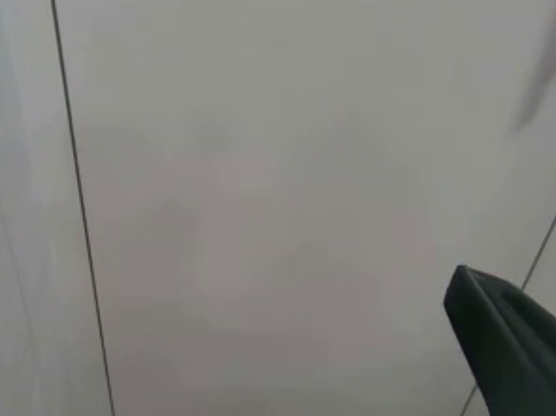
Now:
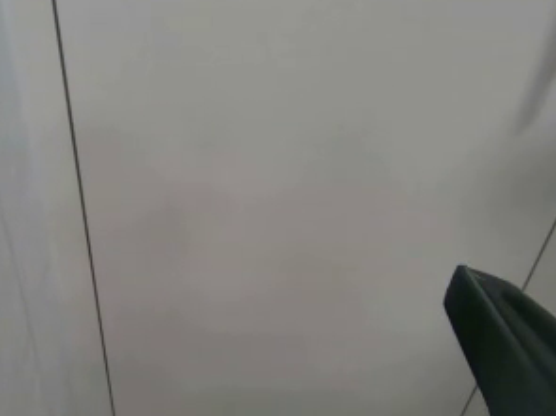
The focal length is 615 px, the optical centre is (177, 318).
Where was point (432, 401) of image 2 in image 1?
[431, 402]
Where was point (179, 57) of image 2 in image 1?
[178, 59]
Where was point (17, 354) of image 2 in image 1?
[17, 356]
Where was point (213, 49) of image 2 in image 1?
[212, 51]
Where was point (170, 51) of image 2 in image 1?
[169, 53]
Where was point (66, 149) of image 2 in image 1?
[66, 151]
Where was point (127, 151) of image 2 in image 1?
[126, 153]
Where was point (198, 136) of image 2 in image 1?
[197, 138]
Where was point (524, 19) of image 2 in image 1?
[522, 21]
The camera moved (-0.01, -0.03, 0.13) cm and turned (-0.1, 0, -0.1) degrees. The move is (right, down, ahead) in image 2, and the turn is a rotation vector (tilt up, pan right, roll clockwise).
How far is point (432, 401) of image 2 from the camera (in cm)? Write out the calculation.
Match in image 1: (431, 402)
Lens distortion: small
Without the rotation = (431, 402) rotated by (0.1, 0, 0.1) degrees = (431, 401)
Disparity in x = 431 − 432 = -1 px, too small to triangulate
Depth ≈ 68.3 cm
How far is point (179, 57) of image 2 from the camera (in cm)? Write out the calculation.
Match in image 1: (178, 59)
Lens distortion: small
Without the rotation = (178, 59) rotated by (0.1, 0, 0.1) degrees = (178, 58)
Disparity in x = 178 − 179 = -1 px, too small to triangulate
Depth ≈ 41.4 cm
